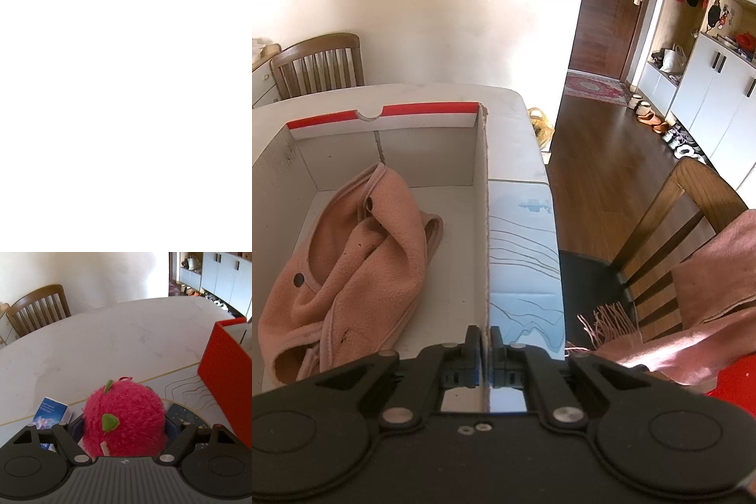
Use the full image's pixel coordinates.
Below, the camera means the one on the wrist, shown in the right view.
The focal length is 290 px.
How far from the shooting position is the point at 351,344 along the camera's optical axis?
184 mm

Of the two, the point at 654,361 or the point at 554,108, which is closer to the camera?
the point at 654,361

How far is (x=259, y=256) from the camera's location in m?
0.20

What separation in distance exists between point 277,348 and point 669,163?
7.212 ft

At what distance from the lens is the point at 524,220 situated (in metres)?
0.31

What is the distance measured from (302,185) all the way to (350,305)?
17.7 cm

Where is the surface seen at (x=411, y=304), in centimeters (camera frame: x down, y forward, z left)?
(4.1, 21.6, 7.2)

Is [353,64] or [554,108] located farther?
[554,108]

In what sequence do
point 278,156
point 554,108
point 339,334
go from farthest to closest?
1. point 554,108
2. point 278,156
3. point 339,334

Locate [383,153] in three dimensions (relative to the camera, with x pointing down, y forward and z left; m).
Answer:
(-0.102, 0.265, 0.121)

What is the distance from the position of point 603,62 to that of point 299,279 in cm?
309.2

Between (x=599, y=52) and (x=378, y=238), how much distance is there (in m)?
2.99

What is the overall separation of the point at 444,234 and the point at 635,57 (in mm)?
2987

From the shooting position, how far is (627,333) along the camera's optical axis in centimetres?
57.4

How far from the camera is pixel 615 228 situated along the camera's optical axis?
1321mm

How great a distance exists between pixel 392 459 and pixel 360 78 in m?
1.27

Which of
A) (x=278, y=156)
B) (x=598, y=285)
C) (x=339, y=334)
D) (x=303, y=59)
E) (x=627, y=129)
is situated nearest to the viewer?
(x=339, y=334)

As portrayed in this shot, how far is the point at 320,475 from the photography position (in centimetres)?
3.1

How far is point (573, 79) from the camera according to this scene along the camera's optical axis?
7.448ft

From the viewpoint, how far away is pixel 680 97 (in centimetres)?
172.9

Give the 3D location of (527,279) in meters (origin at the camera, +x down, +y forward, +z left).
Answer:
(0.026, 0.268, -0.022)

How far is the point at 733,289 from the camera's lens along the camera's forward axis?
1.066 feet

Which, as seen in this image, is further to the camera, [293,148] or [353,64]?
[353,64]
